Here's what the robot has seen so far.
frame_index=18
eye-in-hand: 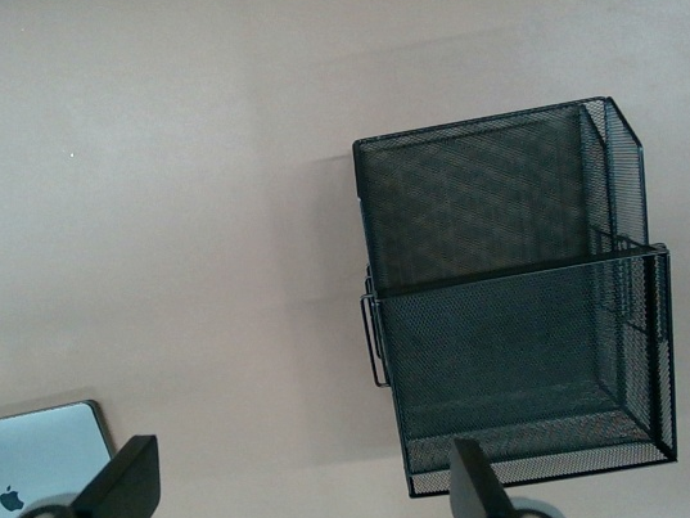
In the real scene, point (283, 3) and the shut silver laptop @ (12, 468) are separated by 658 mm, point to point.
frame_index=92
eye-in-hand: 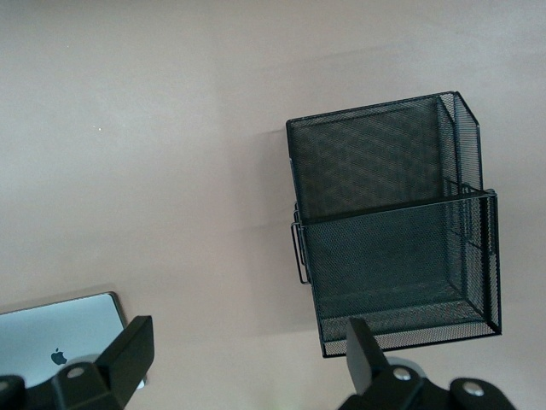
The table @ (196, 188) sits 575 mm from the camera.
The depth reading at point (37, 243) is 608 mm.
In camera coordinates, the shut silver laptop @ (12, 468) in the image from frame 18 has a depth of 626 mm.
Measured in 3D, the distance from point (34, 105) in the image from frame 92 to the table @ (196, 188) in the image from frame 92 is 306 mm.
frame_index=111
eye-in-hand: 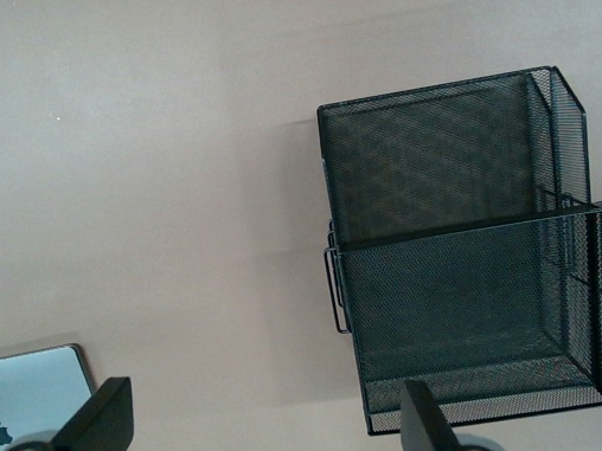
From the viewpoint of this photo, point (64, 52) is 542 mm away.
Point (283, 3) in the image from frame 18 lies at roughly 522 mm from the camera.
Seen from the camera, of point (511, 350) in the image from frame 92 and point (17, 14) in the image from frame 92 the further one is point (511, 350) in the image from frame 92.
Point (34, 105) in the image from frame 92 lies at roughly 555 mm from the camera.
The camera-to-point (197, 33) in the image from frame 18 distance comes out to 530 mm.
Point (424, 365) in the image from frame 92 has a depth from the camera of 632 mm.
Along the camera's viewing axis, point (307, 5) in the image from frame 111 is 521 mm out.
